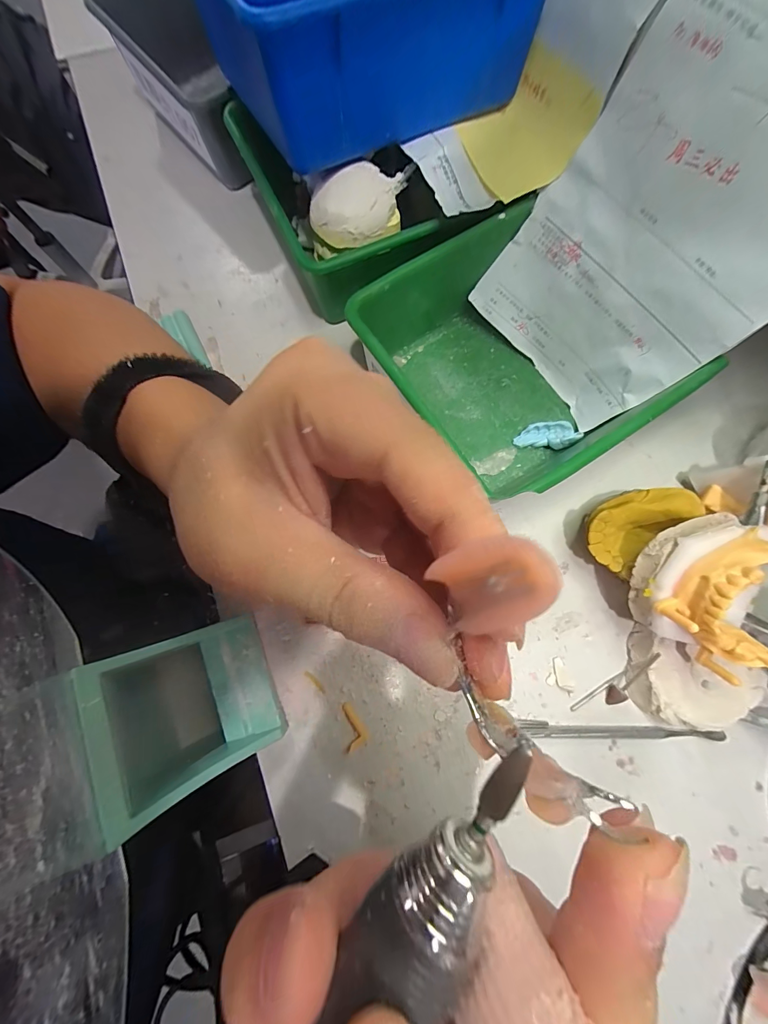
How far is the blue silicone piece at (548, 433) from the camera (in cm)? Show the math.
Edge pixels: (515, 436), (583, 436)
Actual size: about 4.9 cm
Size in the image = 583 - 515 = 68 px
Focal length: about 360 px
Depth = focal length * actual size / size in the image = 360 * 4.9 / 68 = 25.9 cm
